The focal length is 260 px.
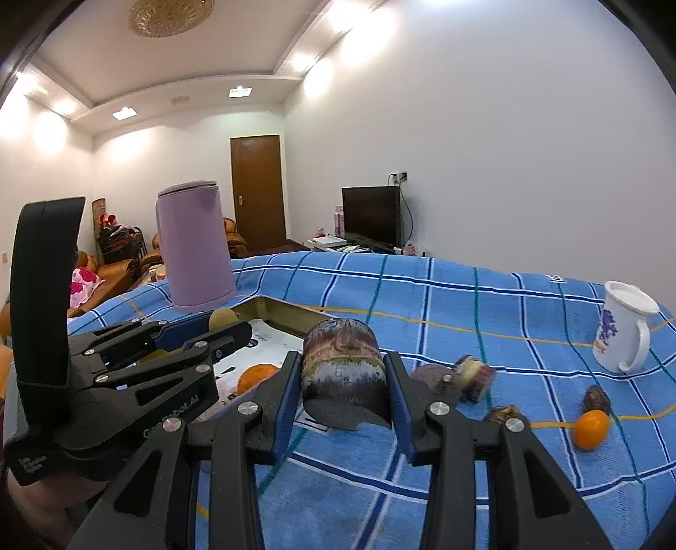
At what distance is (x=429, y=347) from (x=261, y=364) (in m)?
0.187

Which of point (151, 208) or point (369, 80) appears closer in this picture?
point (369, 80)

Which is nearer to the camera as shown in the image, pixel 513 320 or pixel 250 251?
pixel 513 320

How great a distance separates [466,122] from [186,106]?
4214mm

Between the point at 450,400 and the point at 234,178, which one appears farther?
the point at 234,178

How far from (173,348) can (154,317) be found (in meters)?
0.337

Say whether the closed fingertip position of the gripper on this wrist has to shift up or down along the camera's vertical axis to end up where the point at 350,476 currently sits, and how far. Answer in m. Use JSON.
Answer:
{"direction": "down", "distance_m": 0.092}

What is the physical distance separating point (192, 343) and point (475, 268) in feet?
1.318

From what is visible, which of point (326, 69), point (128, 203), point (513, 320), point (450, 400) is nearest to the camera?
point (450, 400)

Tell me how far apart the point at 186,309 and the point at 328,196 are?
2688 millimetres

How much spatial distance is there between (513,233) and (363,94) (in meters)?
1.808

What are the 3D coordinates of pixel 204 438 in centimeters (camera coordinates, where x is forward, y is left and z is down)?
(6.2, 4.1, 4.5)

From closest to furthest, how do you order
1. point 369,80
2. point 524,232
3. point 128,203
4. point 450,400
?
point 450,400 < point 524,232 < point 369,80 < point 128,203

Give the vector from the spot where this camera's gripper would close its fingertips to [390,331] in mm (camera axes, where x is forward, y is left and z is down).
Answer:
(194, -61, 15)

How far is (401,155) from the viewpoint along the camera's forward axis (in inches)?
67.16

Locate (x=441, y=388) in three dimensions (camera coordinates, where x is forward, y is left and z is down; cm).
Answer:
(17.1, -7.3, 7.1)

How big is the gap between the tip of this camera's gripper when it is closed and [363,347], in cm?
3.0

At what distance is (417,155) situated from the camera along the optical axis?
157.2 centimetres

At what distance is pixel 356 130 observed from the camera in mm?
2100

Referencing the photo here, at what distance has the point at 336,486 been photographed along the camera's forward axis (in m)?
0.139

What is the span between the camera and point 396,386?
0.088 metres

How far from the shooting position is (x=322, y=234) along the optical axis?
8.952 feet

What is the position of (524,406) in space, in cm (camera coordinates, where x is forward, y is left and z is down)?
(18.1, -17.2, 10.8)

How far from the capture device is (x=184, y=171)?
330.8 centimetres

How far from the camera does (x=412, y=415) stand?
7.2cm

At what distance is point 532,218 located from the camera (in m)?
0.994

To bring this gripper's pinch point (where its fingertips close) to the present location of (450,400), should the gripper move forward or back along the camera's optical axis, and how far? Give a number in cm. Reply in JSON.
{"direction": "forward", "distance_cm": 4.4}
